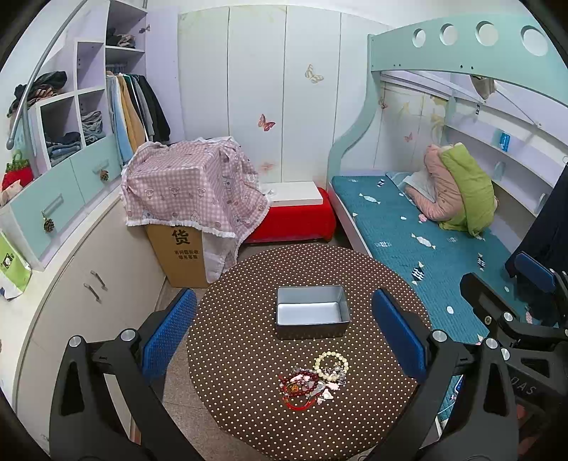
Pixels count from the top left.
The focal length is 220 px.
### Could you estimate how much farther the surface at (x=297, y=121) is from the camera than the surface at (x=153, y=166)? Use a full sentence.
From the viewpoint, the surface at (x=297, y=121) is farther than the surface at (x=153, y=166) by approximately 51.3 cm.

### I wonder if the surface at (x=203, y=284) is further away from the camera than the surface at (x=362, y=348).
yes

### depth of the surface at (x=306, y=405)
Use a full sentence.
The camera sees the surface at (x=306, y=405) at a depth of 29.2 cm.

### From the camera's point of view, is the surface at (x=439, y=273) or the surface at (x=304, y=326) farther away? Use a full sentence.
Between the surface at (x=304, y=326) and the surface at (x=439, y=273), the object deeper in the scene is the surface at (x=439, y=273).

### Find the real distance, not the image one, between the surface at (x=304, y=326) and the surface at (x=439, y=273). Use a full sentence.
Going straight from the surface at (x=304, y=326) to the surface at (x=439, y=273) covers 89.9 cm.

### For the log: distance between the surface at (x=362, y=348) and the surface at (x=153, y=166)? Use a full sentence.
distance from the surface at (x=362, y=348) to the surface at (x=153, y=166) is roughly 117.3 cm

